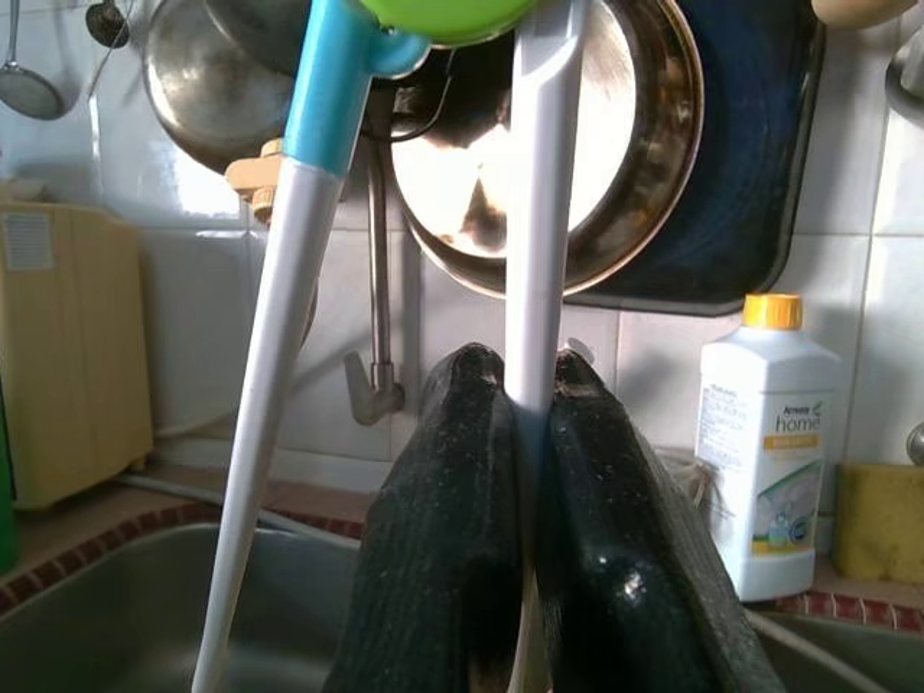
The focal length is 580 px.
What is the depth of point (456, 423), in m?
0.072
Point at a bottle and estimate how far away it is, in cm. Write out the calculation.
Pixel: (761, 449)
Edges: (756, 602), (776, 293)
Size in the image = sqrt((776 - 756)^2 + (602 - 293)^2) = 310 px
Physical size ≈ 22.6 cm
Distance = focal length * physical size / size in the image = 580 * 22.6 / 310 = 42.3 cm
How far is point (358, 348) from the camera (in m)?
0.584
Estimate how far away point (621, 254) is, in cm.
44.8
